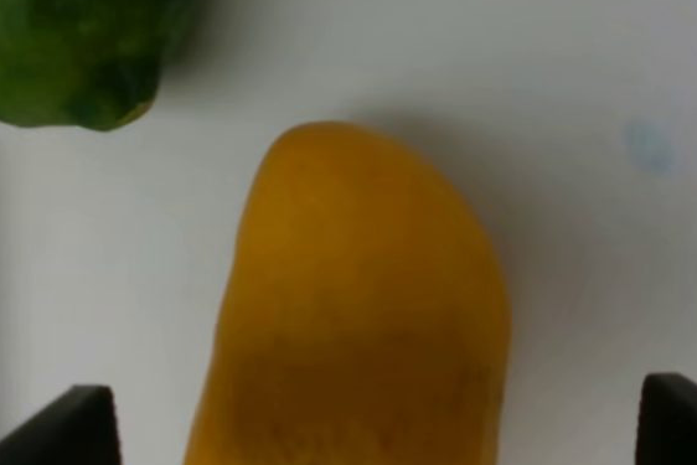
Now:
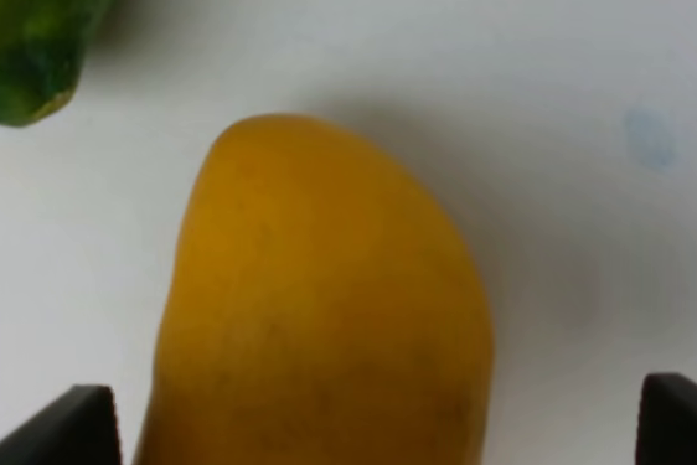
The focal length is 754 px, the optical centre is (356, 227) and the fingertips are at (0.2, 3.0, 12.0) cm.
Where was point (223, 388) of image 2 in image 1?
[278, 349]
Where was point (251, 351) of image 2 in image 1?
[302, 318]
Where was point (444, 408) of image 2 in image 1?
[467, 371]
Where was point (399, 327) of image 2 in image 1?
[430, 296]
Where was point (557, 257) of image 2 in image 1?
[567, 251]
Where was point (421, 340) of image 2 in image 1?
[448, 308]
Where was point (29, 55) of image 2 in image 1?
[120, 70]
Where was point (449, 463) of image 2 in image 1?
[471, 418]
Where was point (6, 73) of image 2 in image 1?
[99, 85]
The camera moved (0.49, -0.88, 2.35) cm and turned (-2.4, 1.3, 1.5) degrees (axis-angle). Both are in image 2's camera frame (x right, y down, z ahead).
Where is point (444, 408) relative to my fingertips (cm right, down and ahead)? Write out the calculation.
Same point in image 1: (467, 371)
Lens distortion: small
With the camera's turn undone = (467, 371) rotated by (2.4, -1.3, -1.5) degrees = (452, 335)
Shift in y = 335 − 408 = -73 px
Pixels from centre = 335 − 227 = 108 px
Depth = (focal length × move down − pixels from centre × move ahead) / shift = (754 × (-0.88) − 108 × 2.35) / (-73) = (-663.52 − 253.8) / (-73) = -917.32 / (-73) = 12.6 cm
Right of the camera = (x − centre x) × depth / focal length = (444 − 356) × 12.6 / 754 = 1.5 cm
Down from the camera = (y − centre y) × depth / focal length = (408 − 227) × 12.6 / 754 = 3.0 cm
Offset = (right, down, depth) − fingertips = (1.5, 3.0, 12.6) − (0.2, 3.0, 12.0) = (1.3, 0.0, 0.6) cm
If I closed now, would that point be between the fingertips? yes
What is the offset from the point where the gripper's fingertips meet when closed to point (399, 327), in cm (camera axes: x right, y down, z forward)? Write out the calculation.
Same point in image 1: (430, 296)
Lens distortion: small
With the camera's turn undone = (430, 296) rotated by (2.4, -1.3, -1.5) degrees = (414, 262)
Shift in y = 262 − 327 = -65 px
Pixels from centre = 262 − 227 = 35 px
Depth = (focal length × move down − pixels from centre × move ahead) / shift = (754 × (-0.88) − 35 × 2.35) / (-65) = (-663.52 − 82.25) / (-65) = -745.77 / (-65) = 11.5 cm
Right of the camera = (x − centre x) × depth / focal length = (399 − 356) × 11.5 / 754 = 0.7 cm
Down from the camera = (y − centre y) × depth / focal length = (327 − 227) × 11.5 / 754 = 1.5 cm
Offset = (right, down, depth) − fingertips = (0.7, 1.5, 11.5) − (0.2, 3.0, 12.0) = (0.5, -1.5, -0.5) cm
If I closed now, would that point be between the fingertips? maybe
